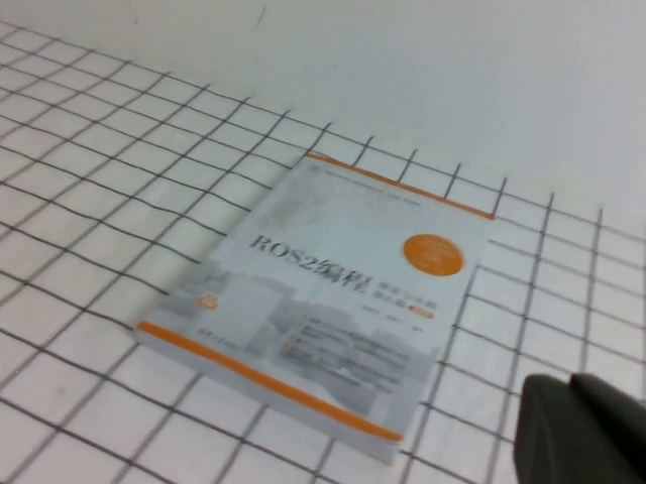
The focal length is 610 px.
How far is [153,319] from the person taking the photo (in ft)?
1.351

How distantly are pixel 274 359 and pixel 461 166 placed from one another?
34.0 centimetres

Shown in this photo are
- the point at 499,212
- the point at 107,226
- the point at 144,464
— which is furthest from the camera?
the point at 499,212

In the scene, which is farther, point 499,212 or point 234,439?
point 499,212

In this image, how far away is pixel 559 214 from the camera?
0.608m

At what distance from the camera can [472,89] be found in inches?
23.40

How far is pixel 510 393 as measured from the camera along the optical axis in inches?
17.07

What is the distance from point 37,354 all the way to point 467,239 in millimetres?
344

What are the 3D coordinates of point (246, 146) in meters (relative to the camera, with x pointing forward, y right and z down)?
(0.610, -0.074, -0.108)

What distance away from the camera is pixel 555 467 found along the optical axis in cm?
9.2

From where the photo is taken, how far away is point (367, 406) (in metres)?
0.382

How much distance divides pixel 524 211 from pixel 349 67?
227 mm

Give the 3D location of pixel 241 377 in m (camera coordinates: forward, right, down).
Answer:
(0.389, -0.050, 0.078)

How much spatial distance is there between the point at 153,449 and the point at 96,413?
42mm

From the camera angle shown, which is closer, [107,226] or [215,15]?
[107,226]

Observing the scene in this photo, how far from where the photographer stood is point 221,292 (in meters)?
0.437

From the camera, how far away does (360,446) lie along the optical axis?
1.230 feet

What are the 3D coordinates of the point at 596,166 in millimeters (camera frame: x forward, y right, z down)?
(601, 267, -86)

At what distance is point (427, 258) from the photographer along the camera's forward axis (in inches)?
19.62

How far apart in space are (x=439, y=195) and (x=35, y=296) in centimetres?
37.0

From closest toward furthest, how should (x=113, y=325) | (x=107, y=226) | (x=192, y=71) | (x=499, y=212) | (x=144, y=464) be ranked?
(x=144, y=464)
(x=113, y=325)
(x=107, y=226)
(x=499, y=212)
(x=192, y=71)

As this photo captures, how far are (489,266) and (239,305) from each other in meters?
0.228

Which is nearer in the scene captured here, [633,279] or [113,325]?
[113,325]
